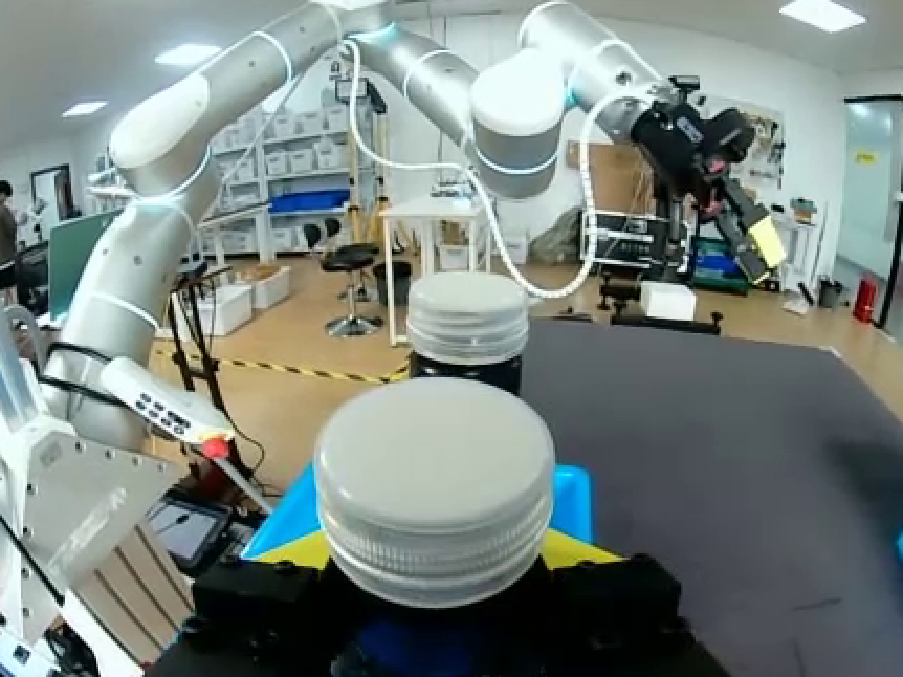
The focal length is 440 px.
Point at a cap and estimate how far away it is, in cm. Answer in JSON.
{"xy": [434, 466], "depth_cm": 7.5}
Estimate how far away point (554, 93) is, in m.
0.387
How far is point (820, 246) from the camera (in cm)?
340.2
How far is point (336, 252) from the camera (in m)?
2.670
